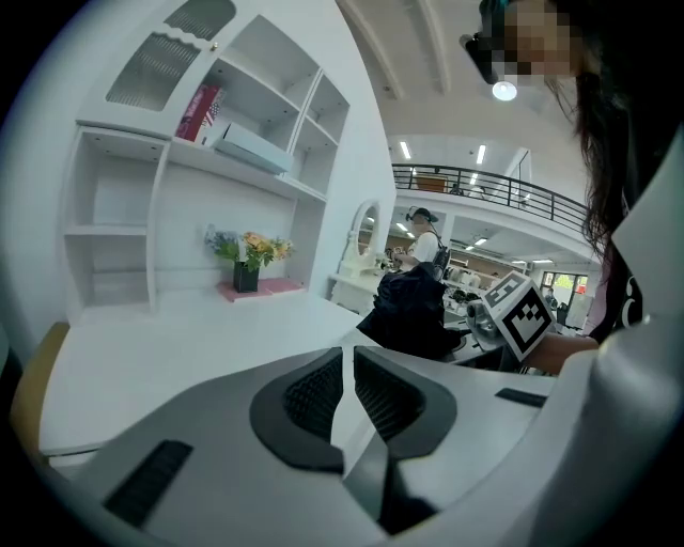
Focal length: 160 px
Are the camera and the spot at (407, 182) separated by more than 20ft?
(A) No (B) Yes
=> (A)
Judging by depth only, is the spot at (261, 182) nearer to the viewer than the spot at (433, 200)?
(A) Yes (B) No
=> (A)
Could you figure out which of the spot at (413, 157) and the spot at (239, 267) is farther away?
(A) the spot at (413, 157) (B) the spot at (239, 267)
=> (A)
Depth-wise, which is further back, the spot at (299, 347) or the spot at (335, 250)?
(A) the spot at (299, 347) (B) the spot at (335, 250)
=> (B)
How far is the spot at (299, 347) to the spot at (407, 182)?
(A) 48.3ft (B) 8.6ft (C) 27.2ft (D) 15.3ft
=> (D)
